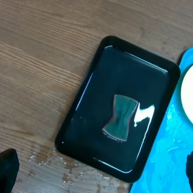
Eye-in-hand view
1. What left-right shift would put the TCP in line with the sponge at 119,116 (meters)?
0.036 meters to the right
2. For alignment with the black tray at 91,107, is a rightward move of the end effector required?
no
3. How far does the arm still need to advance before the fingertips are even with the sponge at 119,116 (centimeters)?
26.2 centimeters
